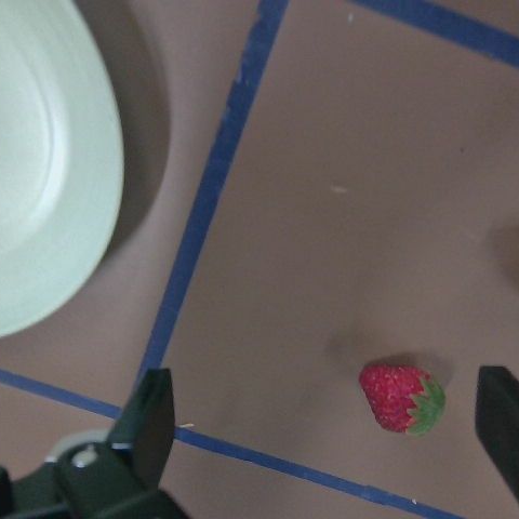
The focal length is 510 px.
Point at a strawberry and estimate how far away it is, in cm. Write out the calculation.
Position in the image: (406, 399)
Edges: (367, 398), (444, 402)
Size in the image = √((444 − 367)² + (402 − 398)²) = 77 px
Physical size ≈ 3.6 cm
Distance from the camera = focal length × physical size / size in the image = 510 × 3.6 / 77 = 23.8 cm
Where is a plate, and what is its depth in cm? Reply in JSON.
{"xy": [29, 170], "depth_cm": 21.2}
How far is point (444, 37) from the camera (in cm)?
18.5
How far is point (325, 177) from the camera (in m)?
0.21
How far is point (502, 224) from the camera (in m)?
0.21
